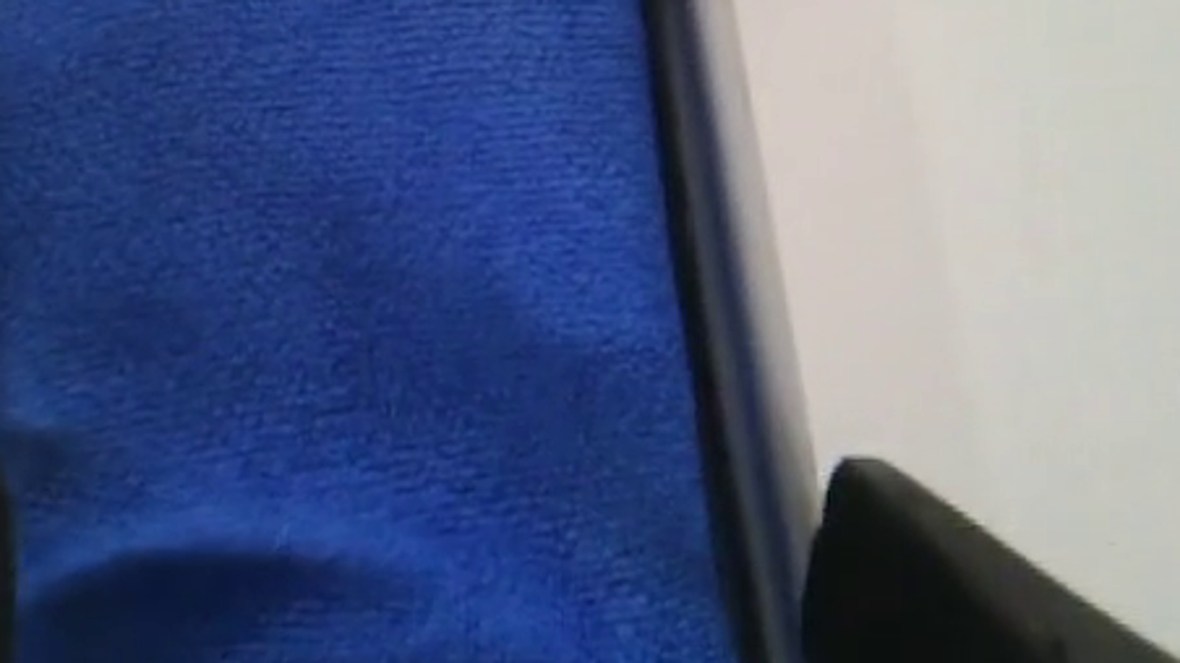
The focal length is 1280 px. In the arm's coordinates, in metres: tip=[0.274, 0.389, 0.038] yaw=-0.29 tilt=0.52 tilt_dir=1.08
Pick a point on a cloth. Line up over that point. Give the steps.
Cloth: pixel (314, 416)
Spot straight below the gripper: (431, 550)
Error right in the picture ≈ -0.011 m
Error up in the picture ≈ 0.012 m
Picture right, in the arm's axes = (cos(yaw), sin(yaw)) = (cos(-0.29), sin(-0.29)) = (0.958, -0.286)
Picture up, in the arm's axes = (-sin(yaw), cos(yaw)) = (0.286, 0.958)
Move = error right × picture right + error up × picture up = -0.011 × (0.958, -0.286) + 0.012 × (0.286, 0.958) = (-0.007, 0.015) m
Goal = tip + move = (0.274, 0.389) + (-0.007, 0.015) = (0.267, 0.404) m
Distance to move = √((-0.007)² + 0.015²) = 0.017 m
Already lined up (within 0.02 m)? 0.017 < 0.02, so yes
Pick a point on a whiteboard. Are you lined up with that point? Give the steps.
Whiteboard: pixel (1016, 207)
Spot straight below the gripper: (431, 550)
Error right in the picture ≈ 0.077 m
Error up in the picture ≈ 0.040 m
Picture right, in the arm's axes = (cos(yaw), sin(yaw)) = (cos(-0.29), sin(-0.29)) = (0.958, -0.286)
Picture up, in the arm's axes = (-sin(yaw), cos(yaw)) = (0.286, 0.958)
Move = error right × picture right + error up × picture up = 0.077 × (0.958, -0.286) + 0.040 × (0.286, 0.958) = (0.085, 0.016) m
Goal = tip + move = (0.274, 0.389) + (0.085, 0.016) = (0.359, 0.405) m
Distance to move = √(0.085² + 0.016²) = 0.086 m
Lined up (within 0.02 m)? 0.086 ≥ 0.02, so no
